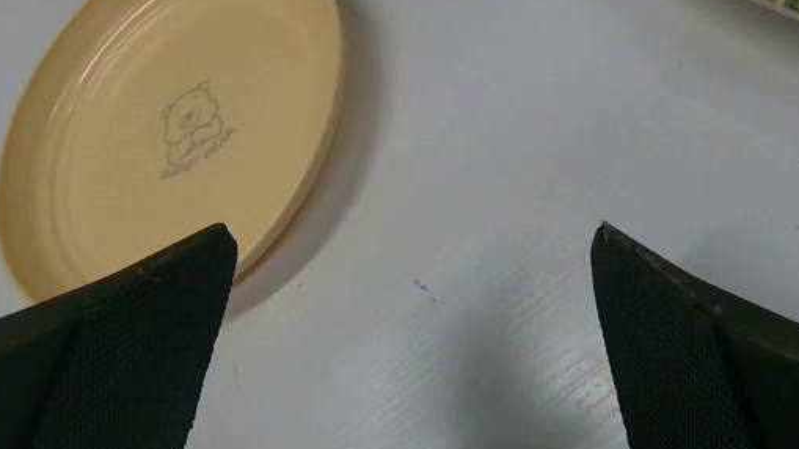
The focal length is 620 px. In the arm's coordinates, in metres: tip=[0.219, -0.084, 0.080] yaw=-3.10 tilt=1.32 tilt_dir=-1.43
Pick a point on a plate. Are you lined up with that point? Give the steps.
Plate: pixel (176, 112)
Spot straight below the gripper: (496, 294)
Error right in the image ≈ -0.157 m
Error up in the image ≈ 0.100 m
Image right, in the arm's axes = (cos(yaw), sin(yaw)) = (cos(-3.10), sin(-3.10)) = (-0.999, -0.042)
Image up, in the arm's axes = (-sin(yaw), cos(yaw)) = (0.042, -0.999)
Move = error right · image right + error up · image up = -0.157 · (-0.999, -0.042) + 0.100 · (0.042, -0.999) = (0.161, -0.093) m
Goal = tip + move = (0.219, -0.084) + (0.161, -0.093) = (0.380, -0.177) m
Distance to move = √(0.161² + (-0.093)²) = 0.186 m
Lined up (within 0.02 m)? 0.186 ≥ 0.02, so no
